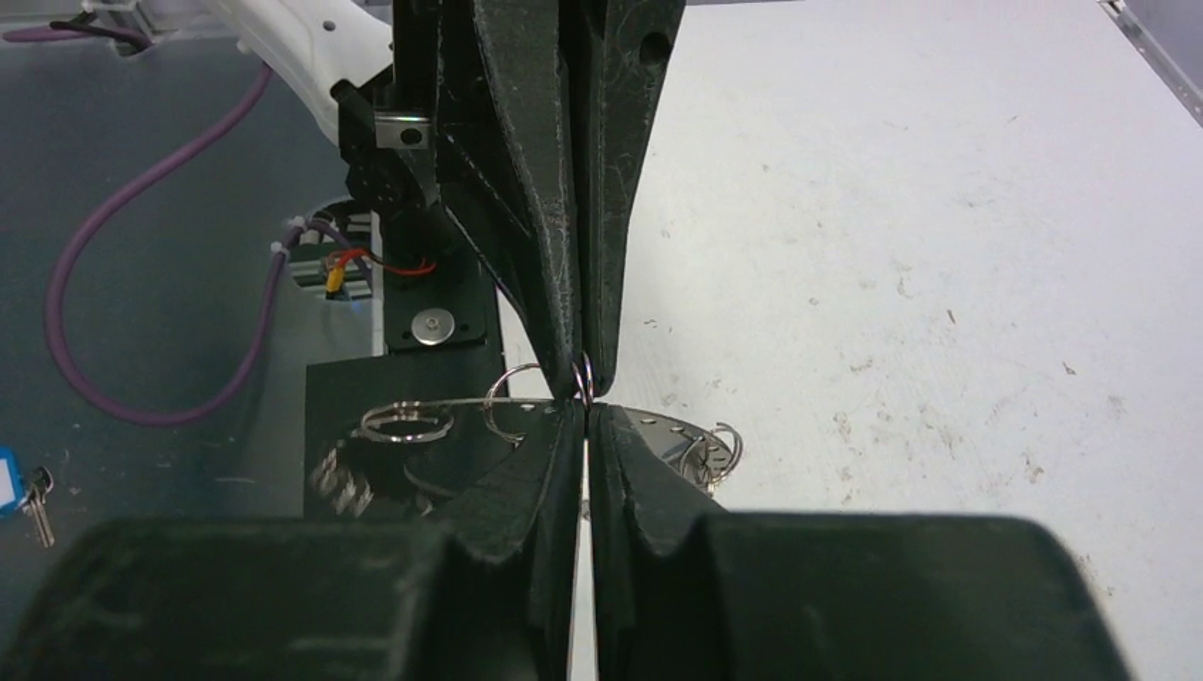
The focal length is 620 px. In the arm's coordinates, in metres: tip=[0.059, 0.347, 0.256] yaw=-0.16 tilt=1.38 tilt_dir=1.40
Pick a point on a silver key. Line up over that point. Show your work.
Silver key: pixel (43, 483)
Where the gripper would land: (584, 415)
Gap right in the picture ≈ -0.322 m
Gap up in the picture ≈ 0.047 m (measured in the arm's xy plane; from this camera angle, the point appears below the landing spot)
Picture right, in the arm's axes = (cos(yaw), sin(yaw)) = (cos(-0.16), sin(-0.16)) = (0.987, -0.159)
Picture up, in the arm's axes = (-sin(yaw), cos(yaw)) = (0.159, 0.987)
Move = gap right * picture right + gap up * picture up = -0.322 * (0.987, -0.159) + 0.047 * (0.159, 0.987) = (-0.310, 0.098) m
Target = tip + move = (0.059, 0.347) + (-0.310, 0.098) = (-0.251, 0.445) m
Distance to move = sqrt((-0.310)^2 + 0.098^2) = 0.325 m
Already lined up (within 0.02 m)? 0.325 >= 0.02, so no
